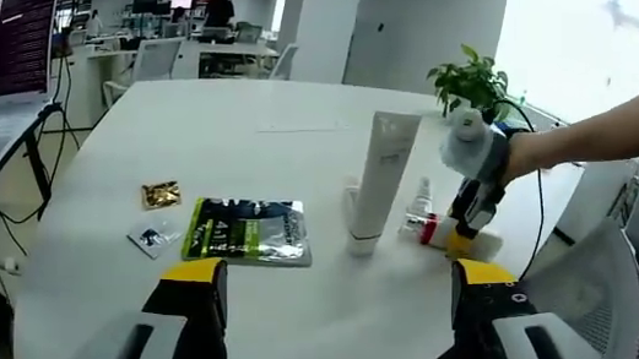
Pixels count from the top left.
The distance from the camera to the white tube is 270 mm.
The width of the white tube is 43 mm.
